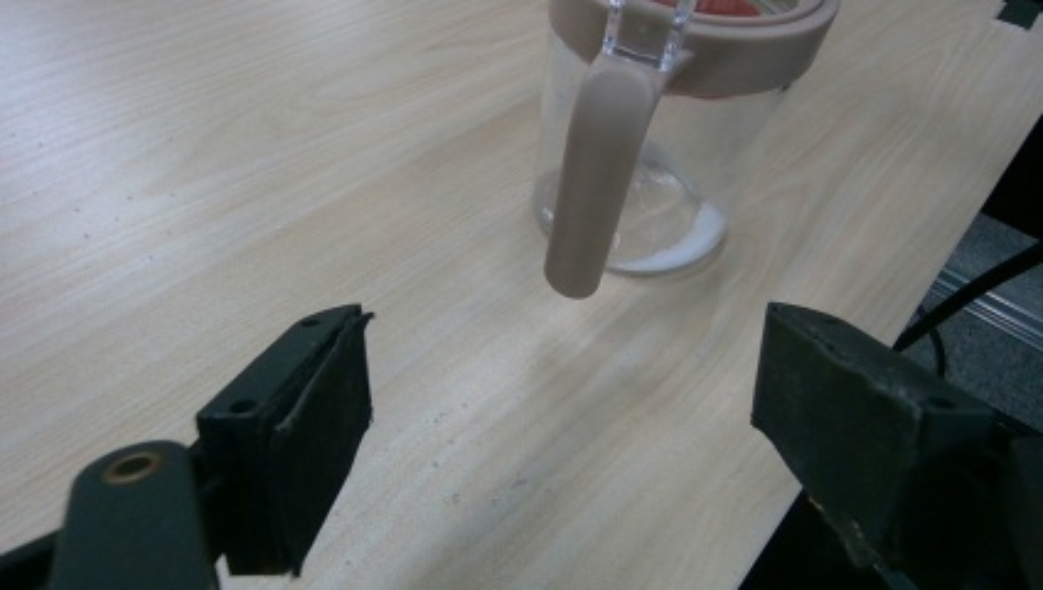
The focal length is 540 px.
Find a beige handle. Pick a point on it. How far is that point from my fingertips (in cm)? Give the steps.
Where the fingertips would meet: pixel (567, 330), depth: about 11.4 cm
Beige handle: pixel (621, 92), depth: about 11.9 cm
Ahead = object depth - fingertip depth = 11.9 - 11.4 = 0.5 cm
Right of the fingertips: about 1.3 cm
Down from the fingertips: about -5.3 cm
Straight-line distance = sqrt(ahead^2 + right^2 + down^2) = sqrt(0.5^2 + 1.3^2 + (-5.3)^2) = 5.5 cm
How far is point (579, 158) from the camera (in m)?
0.130
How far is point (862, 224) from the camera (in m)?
0.230
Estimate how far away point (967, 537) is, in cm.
6.3
